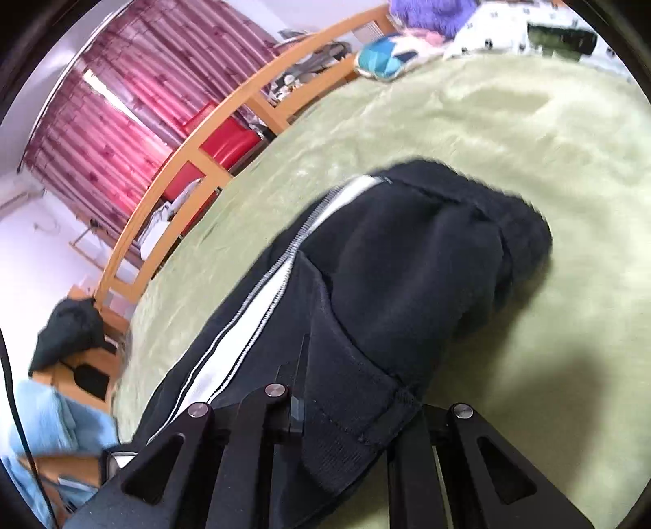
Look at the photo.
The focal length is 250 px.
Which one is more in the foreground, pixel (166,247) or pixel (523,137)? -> Pixel (523,137).
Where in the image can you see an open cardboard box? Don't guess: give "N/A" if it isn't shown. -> N/A
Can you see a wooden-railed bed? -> Yes.
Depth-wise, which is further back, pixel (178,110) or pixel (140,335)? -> Pixel (178,110).
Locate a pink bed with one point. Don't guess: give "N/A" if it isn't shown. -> N/A
